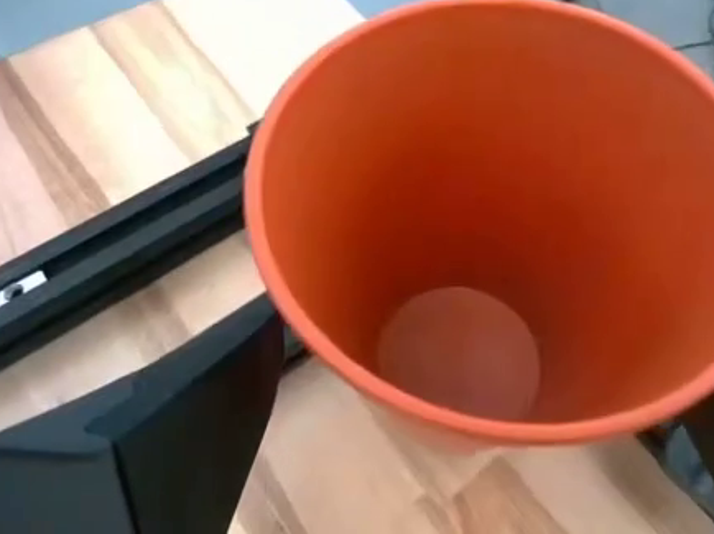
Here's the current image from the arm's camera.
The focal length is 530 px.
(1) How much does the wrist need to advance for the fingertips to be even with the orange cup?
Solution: 2.1 centimeters.
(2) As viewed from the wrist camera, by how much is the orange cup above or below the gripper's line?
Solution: 2.4 centimeters up.
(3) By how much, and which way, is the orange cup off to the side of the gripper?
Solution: 0.9 centimeters right.
